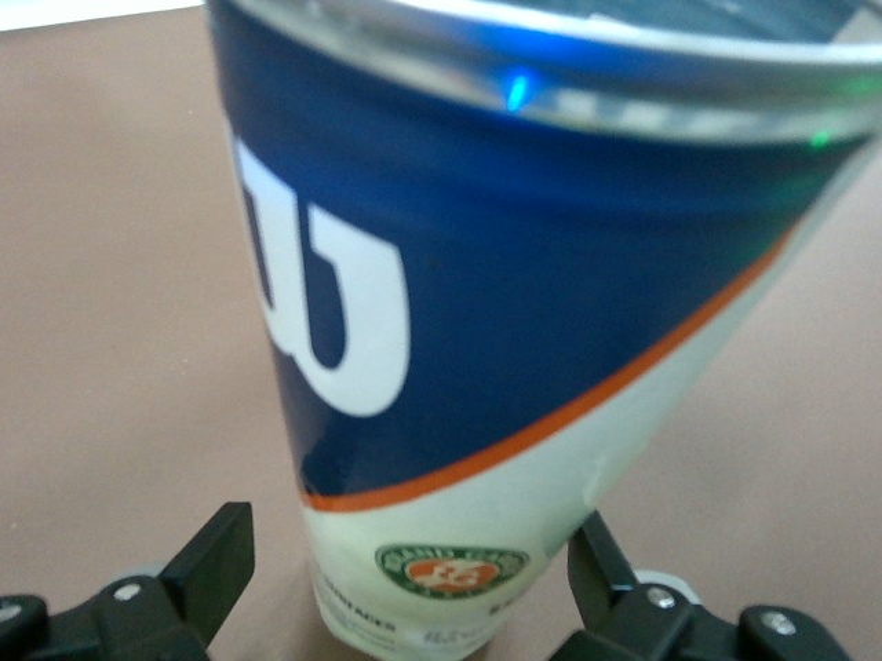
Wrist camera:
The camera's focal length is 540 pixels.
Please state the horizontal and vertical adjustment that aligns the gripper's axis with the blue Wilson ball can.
0.02 meters to the right and 0.09 meters up

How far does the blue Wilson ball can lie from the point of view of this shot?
~0.09 meters

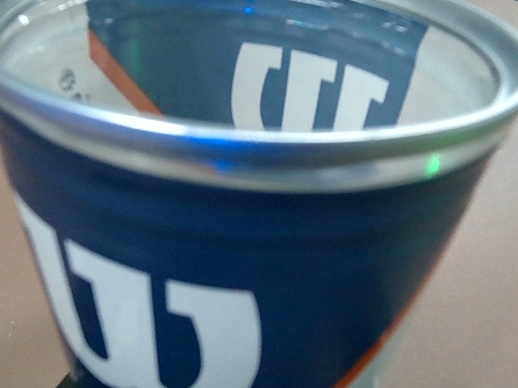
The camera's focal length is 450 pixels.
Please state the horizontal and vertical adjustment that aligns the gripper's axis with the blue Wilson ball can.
0.01 meters to the right and 0.08 meters up

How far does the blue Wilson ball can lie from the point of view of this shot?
~0.06 meters

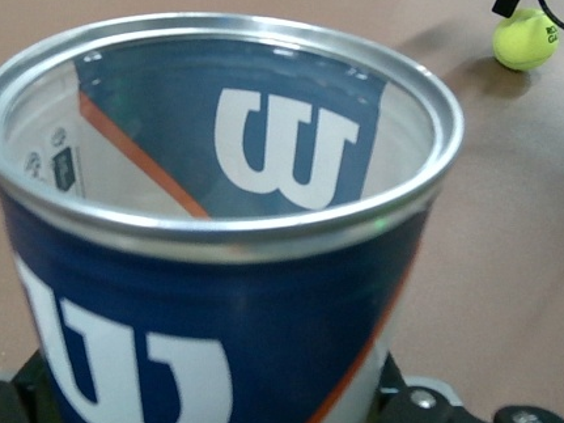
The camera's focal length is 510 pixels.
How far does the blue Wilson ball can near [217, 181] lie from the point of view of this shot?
~0.14 meters

